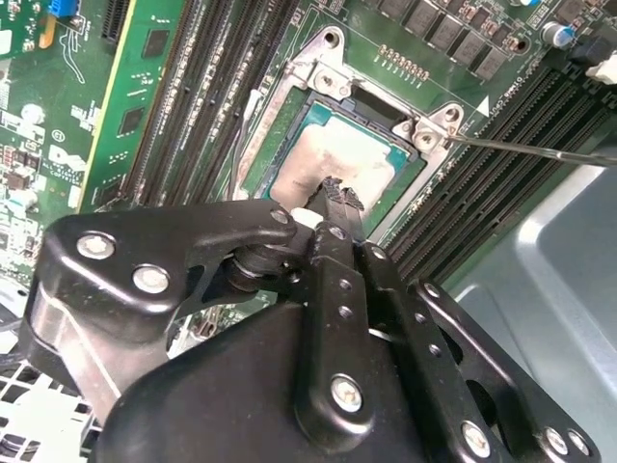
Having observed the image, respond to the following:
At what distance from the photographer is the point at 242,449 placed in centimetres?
5.3

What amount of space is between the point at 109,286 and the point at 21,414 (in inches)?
9.04

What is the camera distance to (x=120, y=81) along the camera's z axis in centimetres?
11.8

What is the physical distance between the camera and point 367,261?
117 millimetres

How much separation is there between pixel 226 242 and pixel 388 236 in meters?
0.110

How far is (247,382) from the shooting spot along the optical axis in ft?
0.204

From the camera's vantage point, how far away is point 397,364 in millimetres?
84

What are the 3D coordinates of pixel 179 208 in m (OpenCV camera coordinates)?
(-0.030, -0.005, 0.092)

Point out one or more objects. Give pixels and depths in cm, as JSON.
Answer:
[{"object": "cpu", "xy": [337, 155], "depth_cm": 15.6}]

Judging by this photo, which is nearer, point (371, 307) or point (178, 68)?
point (371, 307)

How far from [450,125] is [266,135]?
75 millimetres

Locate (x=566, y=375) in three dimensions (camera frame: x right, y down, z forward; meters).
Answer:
(0.093, 0.052, 0.135)

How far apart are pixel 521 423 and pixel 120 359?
85mm

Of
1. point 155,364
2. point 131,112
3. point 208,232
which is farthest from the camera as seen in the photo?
point 131,112

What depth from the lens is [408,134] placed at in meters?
0.155

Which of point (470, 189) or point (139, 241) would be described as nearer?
point (139, 241)

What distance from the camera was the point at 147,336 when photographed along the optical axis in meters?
0.066

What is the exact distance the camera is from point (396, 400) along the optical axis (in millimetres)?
75
